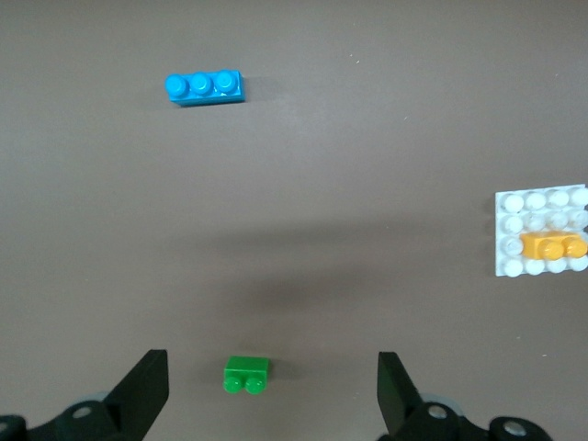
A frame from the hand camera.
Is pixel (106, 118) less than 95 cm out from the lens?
Yes
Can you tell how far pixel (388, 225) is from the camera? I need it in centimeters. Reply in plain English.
Pixel (388, 225) sits 52.5 cm from the camera.
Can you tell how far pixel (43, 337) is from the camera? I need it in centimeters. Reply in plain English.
Looking through the camera, pixel (43, 337) is about 56.3 cm away.
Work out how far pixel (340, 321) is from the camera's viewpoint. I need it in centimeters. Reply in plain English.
The depth of pixel (340, 321) is 55.2 cm.
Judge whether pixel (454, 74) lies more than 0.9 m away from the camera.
No
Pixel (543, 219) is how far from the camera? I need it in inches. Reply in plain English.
Pixel (543, 219) sits 20.2 in from the camera.
